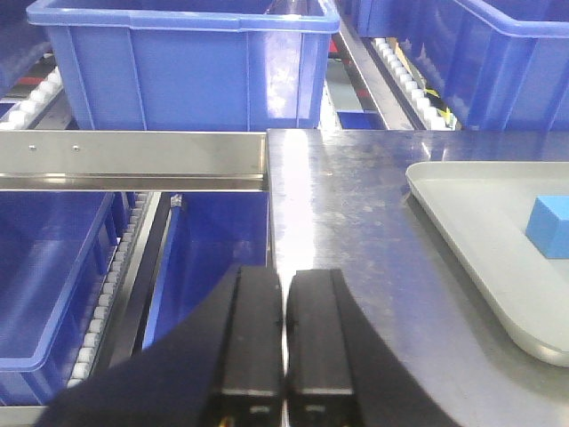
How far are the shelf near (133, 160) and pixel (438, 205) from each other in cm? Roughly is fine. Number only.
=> 40
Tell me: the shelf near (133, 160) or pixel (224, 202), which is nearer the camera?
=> shelf near (133, 160)
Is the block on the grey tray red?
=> No, the block on the grey tray is blue.
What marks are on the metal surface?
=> Small dark specks and scratches
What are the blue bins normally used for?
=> They are normally used for storing and carrying items.
